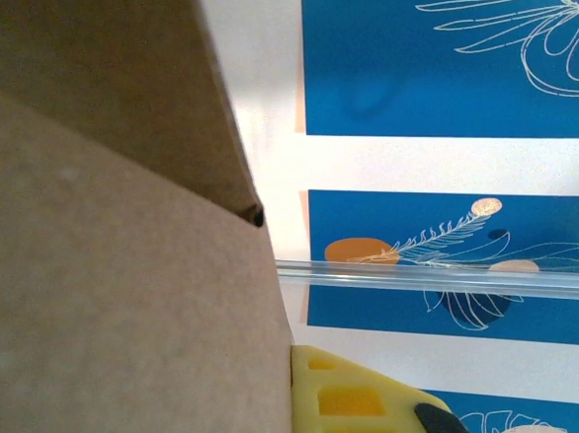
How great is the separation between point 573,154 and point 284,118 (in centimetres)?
42.2

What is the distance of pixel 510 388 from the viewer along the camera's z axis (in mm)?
740

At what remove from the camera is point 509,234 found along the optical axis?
29.04 inches

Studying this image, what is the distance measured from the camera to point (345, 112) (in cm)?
54.2

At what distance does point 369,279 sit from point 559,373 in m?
0.397

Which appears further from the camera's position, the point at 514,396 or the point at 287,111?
the point at 514,396

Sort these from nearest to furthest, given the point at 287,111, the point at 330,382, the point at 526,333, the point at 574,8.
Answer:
the point at 330,382 → the point at 574,8 → the point at 287,111 → the point at 526,333

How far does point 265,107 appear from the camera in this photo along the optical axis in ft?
1.785

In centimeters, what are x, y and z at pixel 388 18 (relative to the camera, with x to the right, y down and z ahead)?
(11.0, -22.0, 43.2)

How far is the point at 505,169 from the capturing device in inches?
23.70

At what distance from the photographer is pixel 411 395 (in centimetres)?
6.8

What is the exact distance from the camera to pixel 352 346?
0.805m

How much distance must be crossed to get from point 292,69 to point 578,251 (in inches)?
26.38

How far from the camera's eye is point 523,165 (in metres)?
0.593

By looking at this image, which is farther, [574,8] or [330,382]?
[574,8]

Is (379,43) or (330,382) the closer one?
(330,382)

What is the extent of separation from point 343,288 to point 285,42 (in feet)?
1.876

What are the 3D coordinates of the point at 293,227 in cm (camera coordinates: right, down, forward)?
(0.8, 2.2, 77.8)

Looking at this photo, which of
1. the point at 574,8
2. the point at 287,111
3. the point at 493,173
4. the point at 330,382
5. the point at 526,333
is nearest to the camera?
the point at 330,382

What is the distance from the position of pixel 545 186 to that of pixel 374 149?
288 millimetres

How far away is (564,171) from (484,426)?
0.470 meters

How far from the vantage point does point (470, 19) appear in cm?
42.6

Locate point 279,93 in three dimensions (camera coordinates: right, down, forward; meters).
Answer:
(-0.014, -0.166, 0.524)
